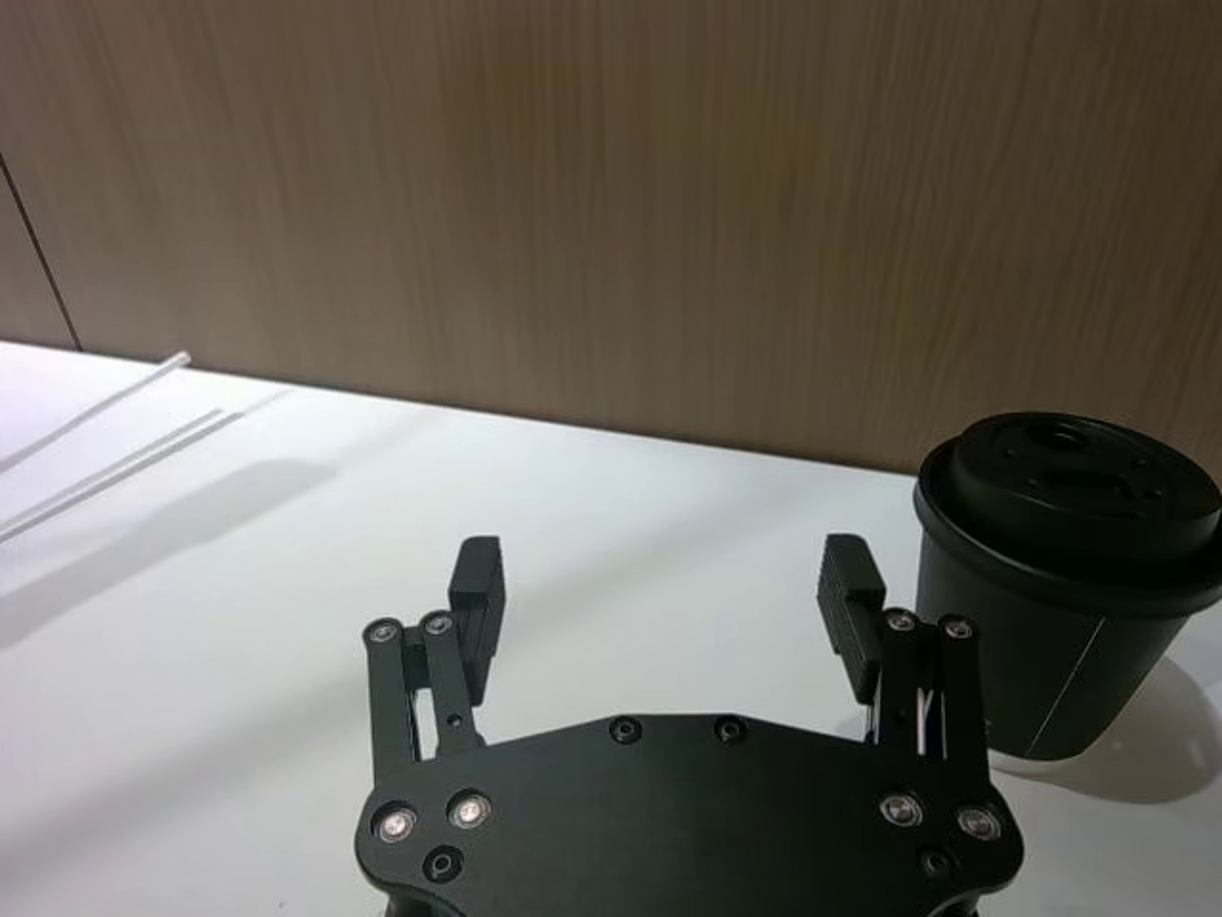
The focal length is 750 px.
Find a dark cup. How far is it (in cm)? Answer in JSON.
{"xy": [1060, 575], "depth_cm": 19.9}
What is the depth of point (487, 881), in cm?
10.1
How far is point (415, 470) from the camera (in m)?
0.433
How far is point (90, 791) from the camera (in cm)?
26.3
